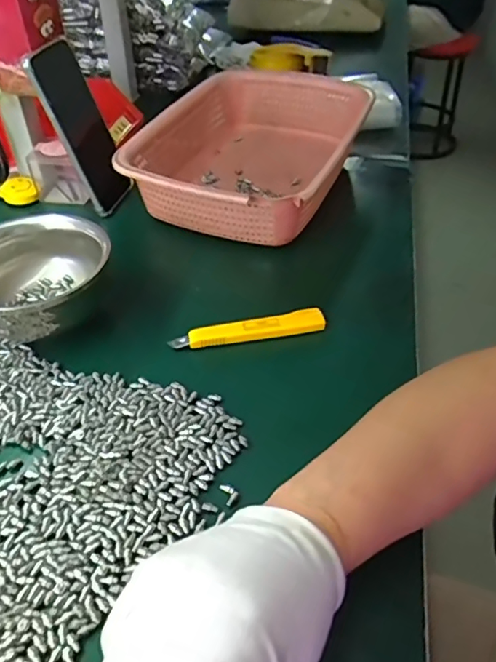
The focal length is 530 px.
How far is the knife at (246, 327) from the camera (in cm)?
43.7
